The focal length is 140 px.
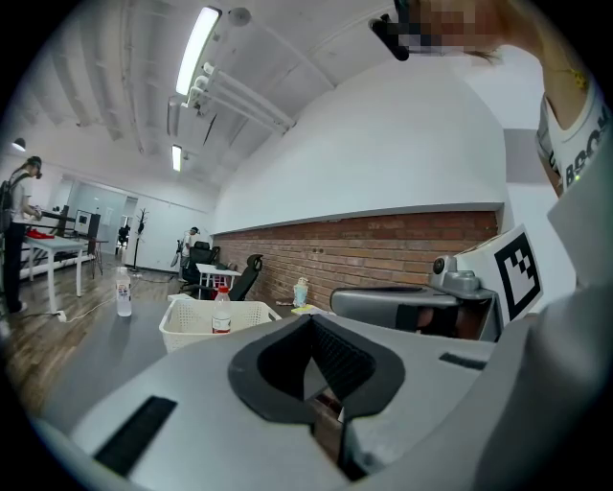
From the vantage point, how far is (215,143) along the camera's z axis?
96.33 inches

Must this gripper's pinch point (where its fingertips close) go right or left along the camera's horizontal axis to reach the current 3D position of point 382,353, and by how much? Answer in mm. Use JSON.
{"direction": "right", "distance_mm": 29}

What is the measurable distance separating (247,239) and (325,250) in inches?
59.41

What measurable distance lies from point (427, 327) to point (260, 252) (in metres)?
1.851

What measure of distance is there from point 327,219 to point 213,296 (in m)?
2.871

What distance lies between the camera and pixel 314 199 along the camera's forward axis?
1080 millimetres

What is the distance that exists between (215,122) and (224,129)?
22.4 centimetres

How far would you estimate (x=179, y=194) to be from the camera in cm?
355.7

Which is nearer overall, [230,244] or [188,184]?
[230,244]

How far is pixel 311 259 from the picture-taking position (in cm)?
117.5

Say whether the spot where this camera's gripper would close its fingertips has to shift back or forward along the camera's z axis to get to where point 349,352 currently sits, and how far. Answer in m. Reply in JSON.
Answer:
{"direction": "back", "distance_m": 0.044}

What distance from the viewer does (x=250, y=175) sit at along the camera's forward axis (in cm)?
230.7

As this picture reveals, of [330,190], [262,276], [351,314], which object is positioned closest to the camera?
[351,314]

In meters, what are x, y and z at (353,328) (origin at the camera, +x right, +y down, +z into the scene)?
(0.029, 0.053, 0.081)

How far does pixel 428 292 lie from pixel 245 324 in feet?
2.168

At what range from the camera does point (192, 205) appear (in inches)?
153.44

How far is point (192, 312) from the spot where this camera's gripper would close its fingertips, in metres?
0.589

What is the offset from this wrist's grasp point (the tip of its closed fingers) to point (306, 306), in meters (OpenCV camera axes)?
(-0.009, 0.412, 0.914)

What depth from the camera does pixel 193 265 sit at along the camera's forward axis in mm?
2601

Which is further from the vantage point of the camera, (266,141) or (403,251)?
(266,141)

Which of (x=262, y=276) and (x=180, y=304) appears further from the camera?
(x=262, y=276)

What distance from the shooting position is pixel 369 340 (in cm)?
6.5

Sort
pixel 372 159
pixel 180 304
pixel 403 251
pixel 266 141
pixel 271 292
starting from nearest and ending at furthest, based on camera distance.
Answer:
1. pixel 180 304
2. pixel 403 251
3. pixel 372 159
4. pixel 271 292
5. pixel 266 141

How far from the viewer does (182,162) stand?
2.675 meters

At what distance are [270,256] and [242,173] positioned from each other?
87.24 inches

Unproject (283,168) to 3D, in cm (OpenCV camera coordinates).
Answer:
(-27.6, -86.6, 153.8)

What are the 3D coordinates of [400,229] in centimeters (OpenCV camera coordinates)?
(53.5, -8.1, 74.2)
